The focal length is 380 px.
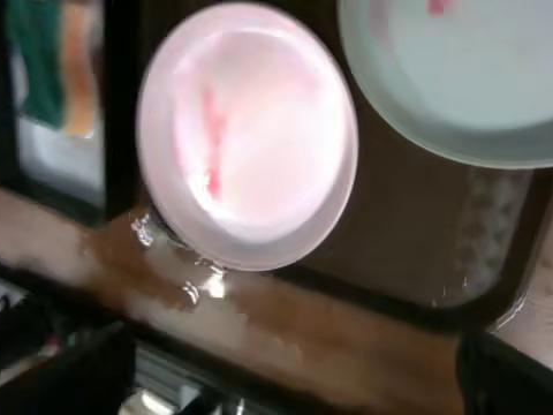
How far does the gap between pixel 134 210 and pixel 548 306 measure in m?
0.35

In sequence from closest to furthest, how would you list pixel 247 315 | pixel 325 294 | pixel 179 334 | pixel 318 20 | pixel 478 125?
pixel 478 125 → pixel 318 20 → pixel 325 294 → pixel 247 315 → pixel 179 334

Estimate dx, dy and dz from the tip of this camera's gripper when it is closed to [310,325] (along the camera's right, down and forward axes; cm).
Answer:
(2.4, 6.2, 21.0)

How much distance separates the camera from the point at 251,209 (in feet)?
1.01

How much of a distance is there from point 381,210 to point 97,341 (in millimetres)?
209

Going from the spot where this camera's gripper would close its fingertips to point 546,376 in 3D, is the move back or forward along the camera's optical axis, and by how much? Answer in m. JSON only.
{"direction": "back", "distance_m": 0.030}

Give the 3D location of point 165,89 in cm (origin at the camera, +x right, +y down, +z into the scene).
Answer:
(-9.2, -9.9, 31.5)

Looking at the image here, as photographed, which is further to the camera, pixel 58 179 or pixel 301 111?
pixel 58 179

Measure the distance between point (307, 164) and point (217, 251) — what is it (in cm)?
10.9

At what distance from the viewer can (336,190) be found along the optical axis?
26.6cm

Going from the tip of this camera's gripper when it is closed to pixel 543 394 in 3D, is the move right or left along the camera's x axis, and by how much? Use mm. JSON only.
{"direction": "right", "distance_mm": 41}

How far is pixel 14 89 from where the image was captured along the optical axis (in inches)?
16.39

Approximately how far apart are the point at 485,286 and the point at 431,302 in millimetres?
37

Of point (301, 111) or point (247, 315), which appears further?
point (247, 315)

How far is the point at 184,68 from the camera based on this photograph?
30.7 centimetres

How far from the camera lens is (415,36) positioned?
0.733 ft

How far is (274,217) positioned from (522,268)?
173 millimetres

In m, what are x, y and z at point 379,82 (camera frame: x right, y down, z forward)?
(0.067, -0.081, 0.239)

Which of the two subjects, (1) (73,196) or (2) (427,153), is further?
(1) (73,196)

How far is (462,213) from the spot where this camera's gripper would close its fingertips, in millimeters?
181

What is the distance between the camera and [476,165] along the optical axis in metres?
0.22

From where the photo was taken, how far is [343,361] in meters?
0.30

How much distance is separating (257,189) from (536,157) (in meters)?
0.19

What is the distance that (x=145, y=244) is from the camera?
37.8 cm

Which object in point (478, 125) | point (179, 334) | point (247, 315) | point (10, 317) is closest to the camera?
point (478, 125)

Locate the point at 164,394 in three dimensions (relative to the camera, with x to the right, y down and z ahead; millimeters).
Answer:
(-120, 201, 405)

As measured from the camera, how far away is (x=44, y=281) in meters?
0.48
